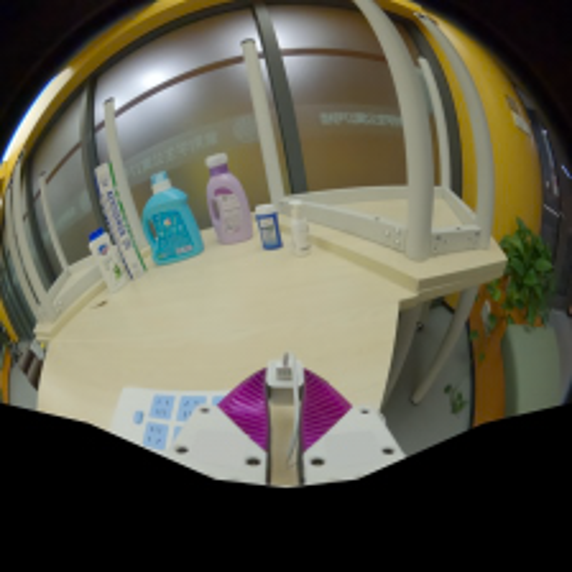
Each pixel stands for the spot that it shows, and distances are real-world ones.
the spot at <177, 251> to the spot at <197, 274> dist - 15.3 centimetres
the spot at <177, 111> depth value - 63.7 centimetres
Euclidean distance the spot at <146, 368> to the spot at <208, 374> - 12.2 centimetres
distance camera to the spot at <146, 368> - 29.3 centimetres
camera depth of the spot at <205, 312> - 39.7 centimetres
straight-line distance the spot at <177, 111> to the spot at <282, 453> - 112.9 centimetres
